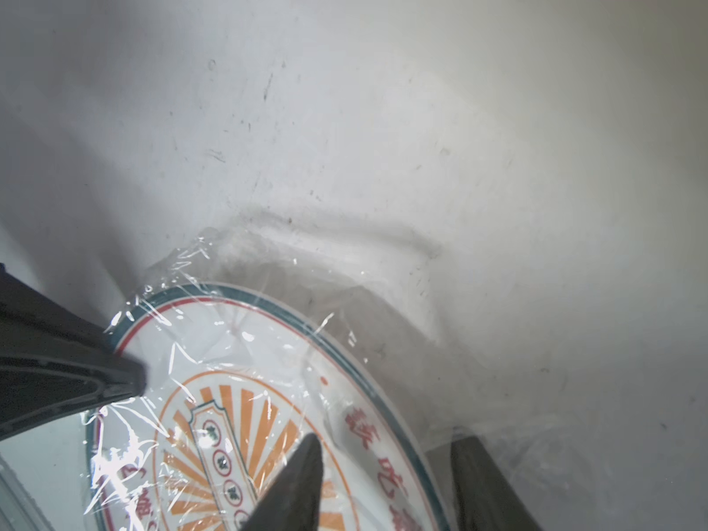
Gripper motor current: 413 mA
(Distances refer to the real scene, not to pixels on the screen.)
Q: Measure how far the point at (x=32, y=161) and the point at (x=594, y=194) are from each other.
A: roughly 27.6 centimetres
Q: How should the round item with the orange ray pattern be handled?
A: Hold it gently but firmly by its edge, since its slick covering could slip or tear.
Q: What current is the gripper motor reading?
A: The gripper motor current reads 413 mA.
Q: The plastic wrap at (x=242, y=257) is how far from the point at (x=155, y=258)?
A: roughly 5.3 centimetres
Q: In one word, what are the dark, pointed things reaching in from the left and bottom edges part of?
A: Gripper
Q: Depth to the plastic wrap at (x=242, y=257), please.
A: roughly 12.4 centimetres
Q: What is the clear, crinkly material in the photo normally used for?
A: It is normally used to wrap things and keep them clean and protected.
